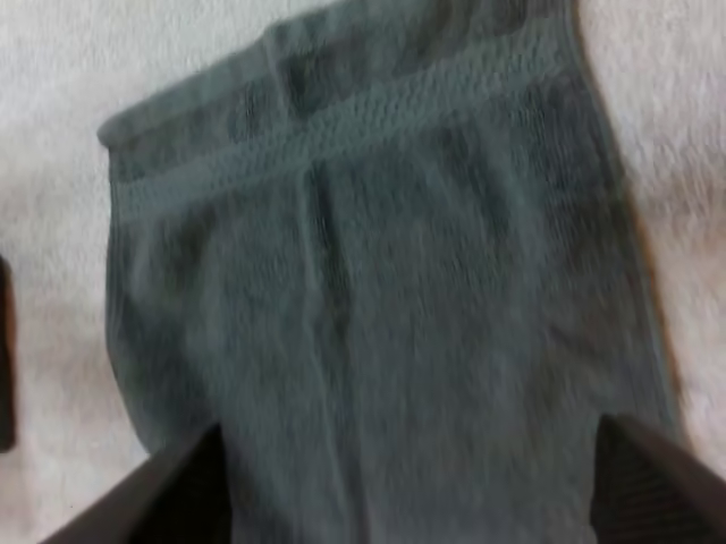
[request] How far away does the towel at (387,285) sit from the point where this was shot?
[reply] About 32.2 cm.
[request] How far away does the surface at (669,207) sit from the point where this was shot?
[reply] About 25.5 cm.
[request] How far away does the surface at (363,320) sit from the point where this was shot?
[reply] About 33.0 cm.
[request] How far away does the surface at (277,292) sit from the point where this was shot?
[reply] About 35.8 cm.
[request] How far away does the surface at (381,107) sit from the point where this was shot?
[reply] About 31.8 cm.
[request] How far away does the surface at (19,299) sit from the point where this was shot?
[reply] About 47.9 cm.
